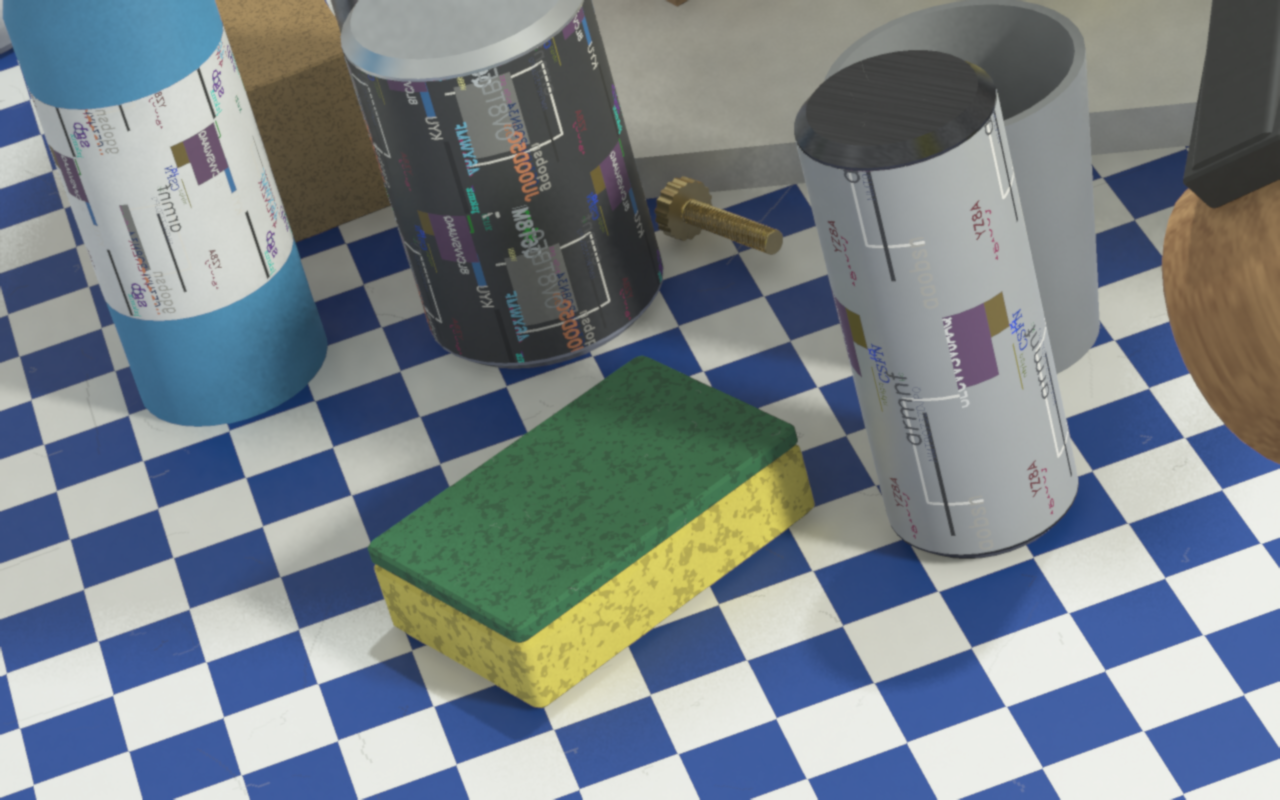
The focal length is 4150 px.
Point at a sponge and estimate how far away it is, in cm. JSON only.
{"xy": [591, 529], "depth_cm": 112.1}
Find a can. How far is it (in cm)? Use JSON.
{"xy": [506, 173], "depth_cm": 120.2}
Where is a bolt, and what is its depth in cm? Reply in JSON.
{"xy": [698, 213], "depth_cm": 127.2}
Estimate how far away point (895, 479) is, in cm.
111.3
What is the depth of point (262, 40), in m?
1.327
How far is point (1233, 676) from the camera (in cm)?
105.7
